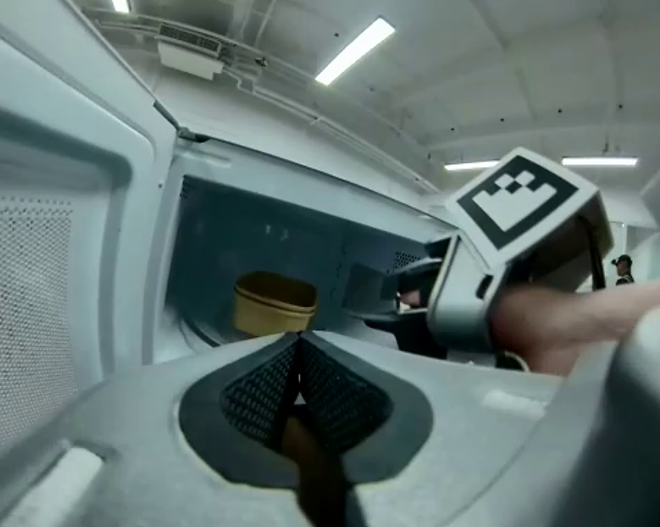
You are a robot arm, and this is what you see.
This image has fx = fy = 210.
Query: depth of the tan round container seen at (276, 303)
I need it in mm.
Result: It's 245 millimeters away.
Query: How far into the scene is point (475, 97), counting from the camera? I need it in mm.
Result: Estimated at 2527 millimeters.
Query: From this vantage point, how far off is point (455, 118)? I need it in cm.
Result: 324.2 centimeters or so.
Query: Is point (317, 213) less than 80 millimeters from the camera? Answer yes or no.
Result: No.
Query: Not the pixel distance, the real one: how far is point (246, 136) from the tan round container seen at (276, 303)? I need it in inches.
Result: About 143.1 inches.
